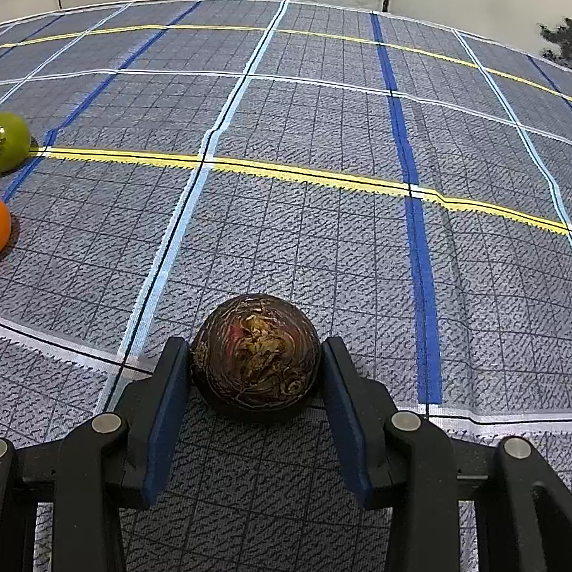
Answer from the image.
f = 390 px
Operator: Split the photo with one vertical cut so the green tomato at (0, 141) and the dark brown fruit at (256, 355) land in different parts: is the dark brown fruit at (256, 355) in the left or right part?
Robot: Right.
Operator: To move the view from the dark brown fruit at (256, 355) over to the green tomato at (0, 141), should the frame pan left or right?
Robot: Left.
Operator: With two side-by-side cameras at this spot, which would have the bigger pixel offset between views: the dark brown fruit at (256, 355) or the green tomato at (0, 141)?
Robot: The dark brown fruit.
